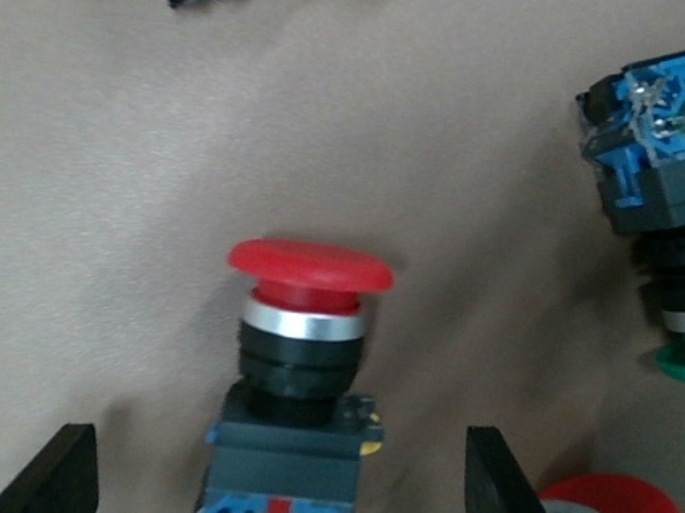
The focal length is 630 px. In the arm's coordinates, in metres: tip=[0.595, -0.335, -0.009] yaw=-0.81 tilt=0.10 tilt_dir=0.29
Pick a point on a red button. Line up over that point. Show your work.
Red button: pixel (292, 413)
Going straight down, the gripper lands at: (283, 440)
Gap right in the image ≈ 0.003 m
Gap up in the image ≈ 0.015 m
Image right, in the arm's axes = (cos(yaw), sin(yaw)) = (cos(-0.81), sin(-0.81)) = (0.689, -0.724)
Image up, in the arm's axes = (-sin(yaw), cos(yaw)) = (0.724, 0.689)
Move = gap right × image right + gap up × image up = 0.003 × (0.689, -0.724) + 0.015 × (0.724, 0.689) = (0.013, 0.008) m
Target = tip + move = (0.595, -0.335) + (0.013, 0.008) = (0.608, -0.327) m
Length of the move = √(0.013² + 0.008²) = 0.015 m
Lined up already (within 0.02 m)? 0.015 < 0.02, so yes
